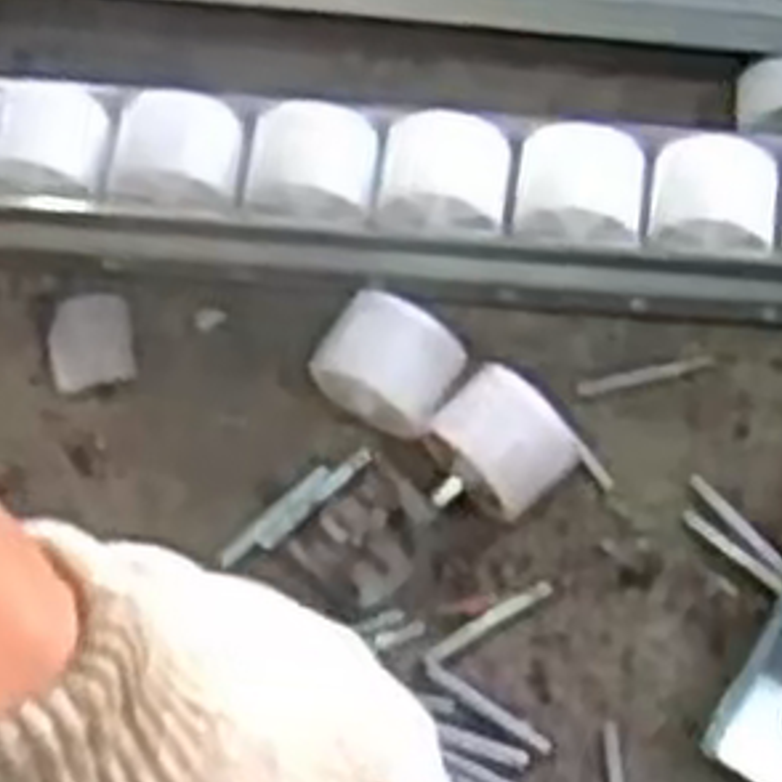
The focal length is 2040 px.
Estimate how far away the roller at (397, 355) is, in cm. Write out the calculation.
Opposite edges: (329, 326), (447, 402)
Physical size ≈ 3.7 cm
Apparent size = √((447 - 329)² + (402 - 326)²) = 140 px
Distance = focal length · physical size / apparent size = 2040 · 3.7 / 140 = 53.9 cm
